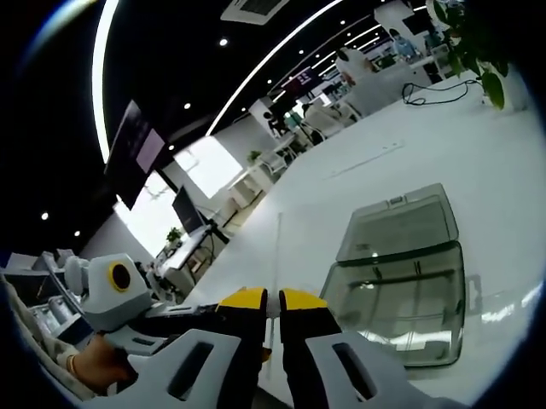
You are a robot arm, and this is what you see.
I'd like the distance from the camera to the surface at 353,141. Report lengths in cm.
69.0 cm
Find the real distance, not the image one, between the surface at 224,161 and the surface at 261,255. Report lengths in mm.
5391 mm
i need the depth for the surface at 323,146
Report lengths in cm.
100.3 cm
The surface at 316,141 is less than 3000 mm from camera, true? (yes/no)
No
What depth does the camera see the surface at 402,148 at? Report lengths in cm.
37.0 cm
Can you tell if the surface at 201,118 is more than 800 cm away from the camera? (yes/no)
No
